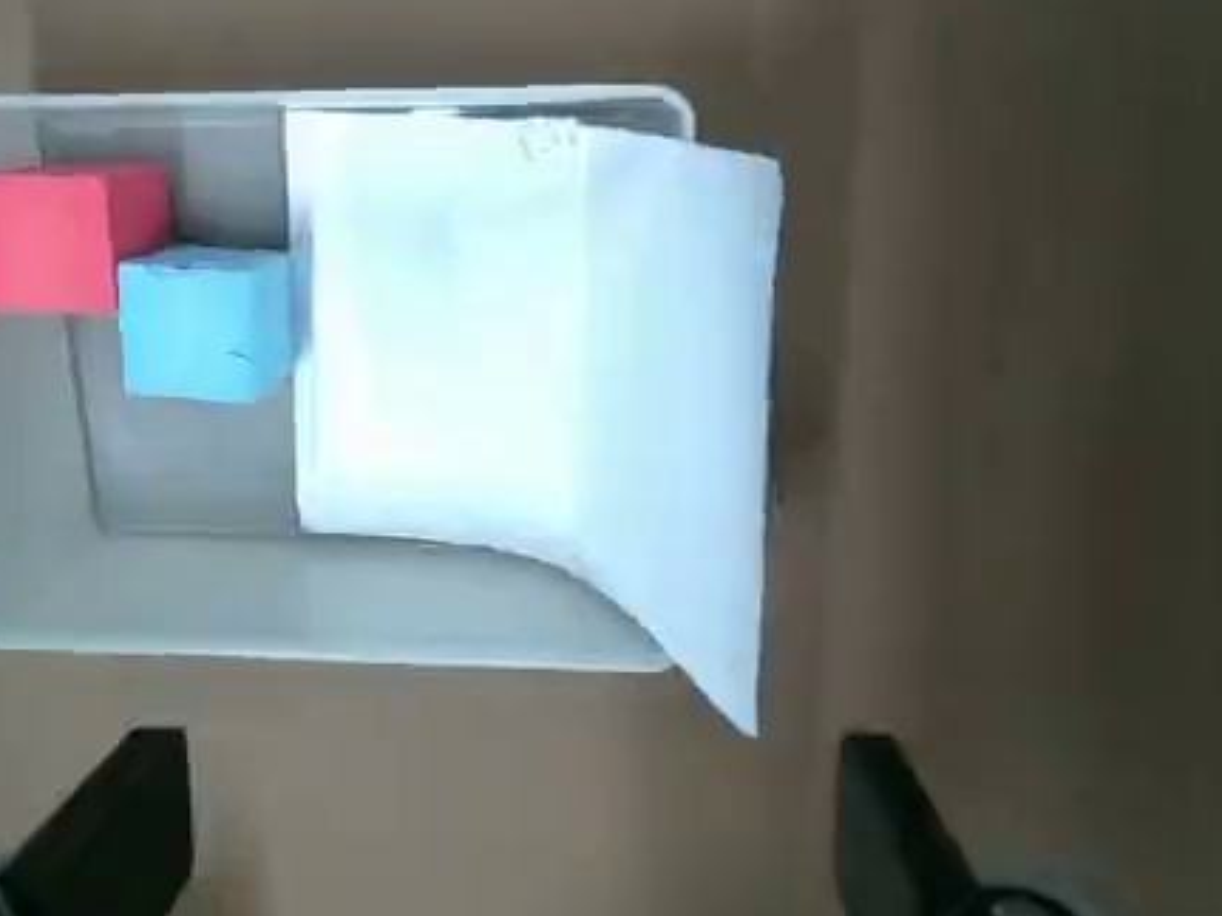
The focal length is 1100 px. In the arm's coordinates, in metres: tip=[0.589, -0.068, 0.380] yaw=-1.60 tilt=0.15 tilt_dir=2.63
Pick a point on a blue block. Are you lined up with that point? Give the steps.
Blue block: pixel (205, 313)
Where the gripper would land: (629, 293)
Offset right in the image ≈ -0.183 m
Offset up in the image ≈ 0.000 m
Image right, in the arm's axes = (cos(yaw), sin(yaw)) = (cos(-1.60), sin(-1.60)) = (-0.029, -1.000)
Image up, in the arm's axes = (-sin(yaw), cos(yaw)) = (1.000, -0.029)
Move = offset right × image right + offset up × image up = -0.183 × (-0.029, -1.000) + 0.000 × (1.000, -0.029) = (0.005, 0.183) m
New position = tip + move = (0.589, -0.068) + (0.005, 0.183) = (0.594, 0.115) m
Length of the move = √(0.005² + 0.183²) = 0.183 m
Lined up (within 0.02 m)? 0.183 ≥ 0.02, so no
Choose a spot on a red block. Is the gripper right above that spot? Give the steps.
Red block: pixel (52, 228)
Where the gripper would land: (629, 293)
Offset right in the image ≈ -0.248 m
Offset up in the image ≈ 0.037 m
Image right, in the arm's axes = (cos(yaw), sin(yaw)) = (cos(-1.60), sin(-1.60)) = (-0.029, -1.000)
Image up, in the arm's axes = (-sin(yaw), cos(yaw)) = (1.000, -0.029)
Move = offset right × image right + offset up × image up = -0.248 × (-0.029, -1.000) + 0.037 × (1.000, -0.029) = (0.044, 0.247) m
New position = tip + move = (0.589, -0.068) + (0.044, 0.247) = (0.633, 0.179) m
Length of the move = √(0.044² + 0.247²) = 0.251 m
Lined up (within 0.02 m)? 0.251 ≥ 0.02, so no
